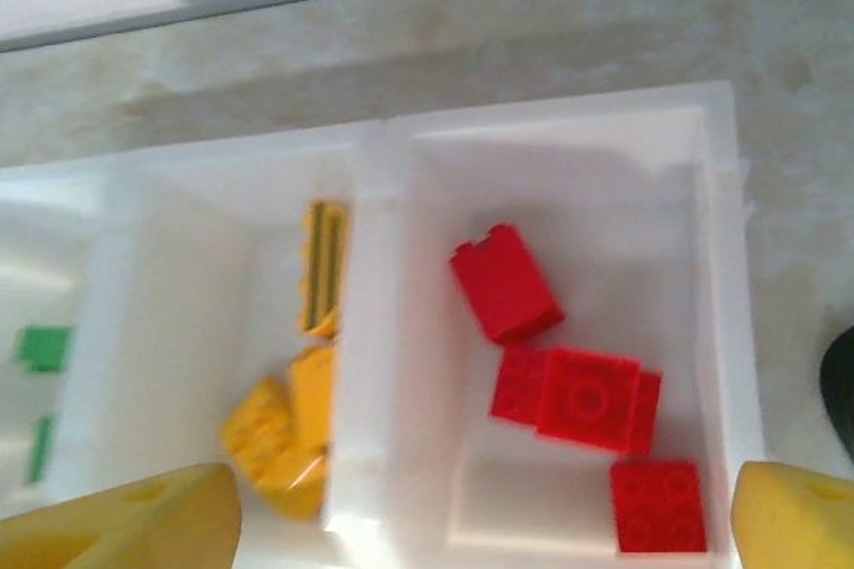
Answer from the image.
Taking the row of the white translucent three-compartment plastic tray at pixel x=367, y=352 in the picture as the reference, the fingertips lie below it.
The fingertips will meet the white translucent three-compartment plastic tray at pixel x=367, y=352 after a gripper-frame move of 0.039 meters to the left, 0.039 meters down and 0.098 meters forward.
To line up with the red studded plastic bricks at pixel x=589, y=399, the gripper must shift right.
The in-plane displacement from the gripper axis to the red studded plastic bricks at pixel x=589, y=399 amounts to 0.036 meters to the right and 0.057 meters down.
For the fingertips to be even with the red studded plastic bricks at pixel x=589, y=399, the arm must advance 0.095 meters.
